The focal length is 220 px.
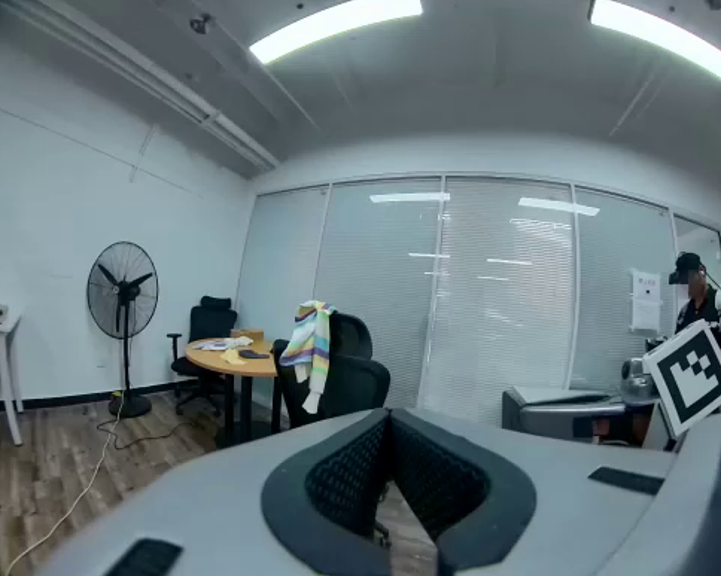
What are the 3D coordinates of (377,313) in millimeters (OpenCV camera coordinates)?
(141, 211, 1852)

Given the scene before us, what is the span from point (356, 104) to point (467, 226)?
2.04 m

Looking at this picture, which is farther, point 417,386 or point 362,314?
point 362,314

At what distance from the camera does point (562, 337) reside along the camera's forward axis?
1.26 m

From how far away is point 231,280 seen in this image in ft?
8.55

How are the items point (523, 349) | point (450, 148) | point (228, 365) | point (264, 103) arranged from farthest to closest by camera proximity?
point (264, 103)
point (450, 148)
point (523, 349)
point (228, 365)

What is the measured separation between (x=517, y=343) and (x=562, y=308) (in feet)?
1.45

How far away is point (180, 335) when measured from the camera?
6.249ft

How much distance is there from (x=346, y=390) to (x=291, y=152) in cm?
287.5

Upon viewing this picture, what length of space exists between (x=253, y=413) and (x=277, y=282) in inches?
54.72

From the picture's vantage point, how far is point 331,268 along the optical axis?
2.09 meters

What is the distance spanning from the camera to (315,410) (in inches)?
25.33

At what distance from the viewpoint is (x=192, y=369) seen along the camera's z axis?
6.042 feet

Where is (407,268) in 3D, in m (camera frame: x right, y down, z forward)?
(0.383, -0.162, 1.810)

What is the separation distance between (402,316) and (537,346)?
1066 millimetres

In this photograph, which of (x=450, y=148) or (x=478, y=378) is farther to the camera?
(x=450, y=148)

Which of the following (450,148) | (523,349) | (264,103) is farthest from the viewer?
(264,103)

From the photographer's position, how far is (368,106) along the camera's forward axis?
7.338 feet

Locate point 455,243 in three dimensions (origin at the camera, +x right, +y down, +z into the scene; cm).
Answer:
(74.9, -36.5, 168.3)

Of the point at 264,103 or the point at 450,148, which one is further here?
the point at 264,103

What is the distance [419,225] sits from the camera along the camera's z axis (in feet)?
5.98

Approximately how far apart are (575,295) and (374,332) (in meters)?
1.63

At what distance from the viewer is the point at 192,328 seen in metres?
2.18
